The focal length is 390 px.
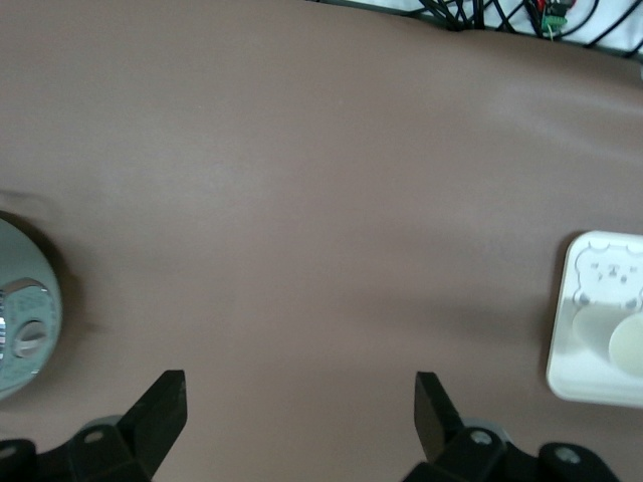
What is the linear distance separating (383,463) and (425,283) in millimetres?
253

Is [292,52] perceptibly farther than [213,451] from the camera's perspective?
No

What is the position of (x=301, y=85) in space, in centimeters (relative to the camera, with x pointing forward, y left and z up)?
(48.4, 2.8, 19.9)

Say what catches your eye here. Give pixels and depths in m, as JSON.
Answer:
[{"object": "tray", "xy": [593, 377], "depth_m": 0.508}]

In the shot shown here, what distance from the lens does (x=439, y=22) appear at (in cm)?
47.9

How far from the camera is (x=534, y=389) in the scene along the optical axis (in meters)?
0.518

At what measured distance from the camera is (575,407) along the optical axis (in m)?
0.521

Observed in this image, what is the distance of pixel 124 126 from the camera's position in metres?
0.487

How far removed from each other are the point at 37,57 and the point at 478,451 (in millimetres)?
619

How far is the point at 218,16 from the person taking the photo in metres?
0.477

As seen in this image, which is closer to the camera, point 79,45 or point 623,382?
point 79,45

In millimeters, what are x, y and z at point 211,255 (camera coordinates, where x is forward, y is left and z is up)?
(501, 146, -13)

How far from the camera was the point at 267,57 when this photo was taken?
18.93 inches

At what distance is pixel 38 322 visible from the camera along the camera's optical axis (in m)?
0.434

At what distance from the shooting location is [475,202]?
496 millimetres

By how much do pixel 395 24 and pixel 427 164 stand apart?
176 millimetres

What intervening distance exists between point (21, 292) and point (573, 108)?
26.94 inches
